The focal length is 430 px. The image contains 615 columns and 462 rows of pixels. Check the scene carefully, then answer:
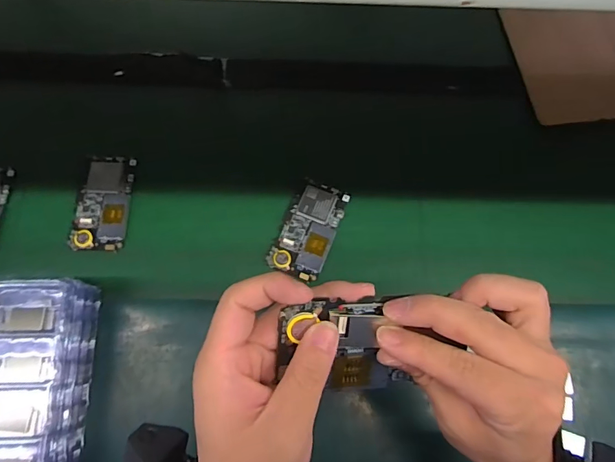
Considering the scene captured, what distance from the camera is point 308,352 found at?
0.233 metres

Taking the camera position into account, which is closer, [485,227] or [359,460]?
[359,460]

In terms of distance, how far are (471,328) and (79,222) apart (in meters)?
0.472

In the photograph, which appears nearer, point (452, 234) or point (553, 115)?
point (452, 234)

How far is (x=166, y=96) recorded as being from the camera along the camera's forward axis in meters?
0.682

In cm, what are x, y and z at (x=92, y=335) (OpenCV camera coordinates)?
(-23.4, 11.5, 46.7)

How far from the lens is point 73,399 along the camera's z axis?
16.63 inches

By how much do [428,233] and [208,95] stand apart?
0.398 metres

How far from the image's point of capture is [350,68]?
2.096 ft

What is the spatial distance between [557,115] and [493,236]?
0.318m

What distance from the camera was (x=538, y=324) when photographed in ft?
0.782

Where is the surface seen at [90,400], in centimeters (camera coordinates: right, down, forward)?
(-23.2, 18.1, 45.8)

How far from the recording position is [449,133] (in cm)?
61.3

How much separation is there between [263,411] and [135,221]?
36.6 cm

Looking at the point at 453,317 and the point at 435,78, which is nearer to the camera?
the point at 453,317

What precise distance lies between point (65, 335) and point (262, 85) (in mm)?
441

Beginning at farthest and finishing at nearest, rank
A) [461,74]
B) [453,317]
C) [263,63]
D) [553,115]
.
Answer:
[553,115], [263,63], [461,74], [453,317]

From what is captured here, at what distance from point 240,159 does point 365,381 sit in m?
0.493

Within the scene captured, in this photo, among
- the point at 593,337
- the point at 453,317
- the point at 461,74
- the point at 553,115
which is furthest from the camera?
the point at 553,115

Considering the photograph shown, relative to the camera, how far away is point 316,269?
0.507 meters

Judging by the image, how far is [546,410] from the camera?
21.9cm

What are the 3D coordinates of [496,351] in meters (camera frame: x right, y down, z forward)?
(0.101, 0.064, 0.227)

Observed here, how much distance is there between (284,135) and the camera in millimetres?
681
